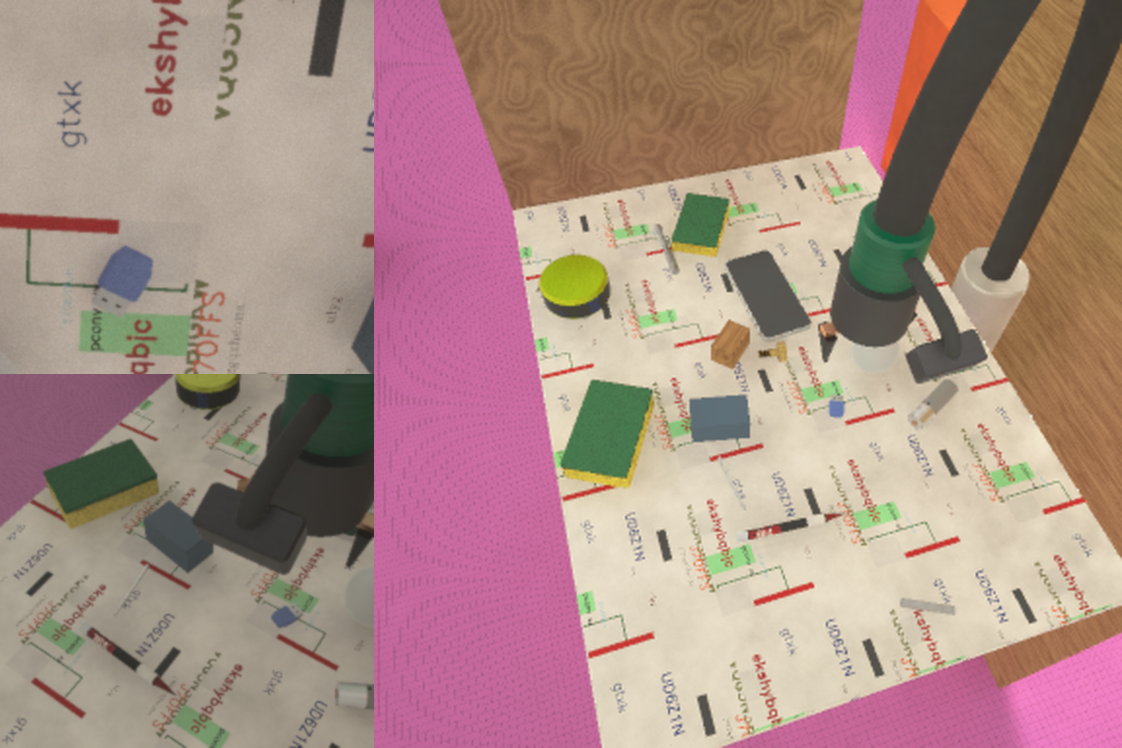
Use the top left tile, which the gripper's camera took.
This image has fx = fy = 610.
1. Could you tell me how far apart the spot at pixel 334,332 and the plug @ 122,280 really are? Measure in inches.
approximately 3.8in
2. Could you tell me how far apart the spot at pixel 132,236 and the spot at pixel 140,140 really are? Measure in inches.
approximately 1.5in
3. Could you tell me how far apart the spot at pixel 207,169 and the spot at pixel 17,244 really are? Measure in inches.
approximately 3.2in
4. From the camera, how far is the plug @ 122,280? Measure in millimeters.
approximately 241mm
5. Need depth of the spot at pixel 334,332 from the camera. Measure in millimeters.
approximately 267mm
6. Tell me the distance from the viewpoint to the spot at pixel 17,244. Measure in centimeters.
approximately 23.9cm
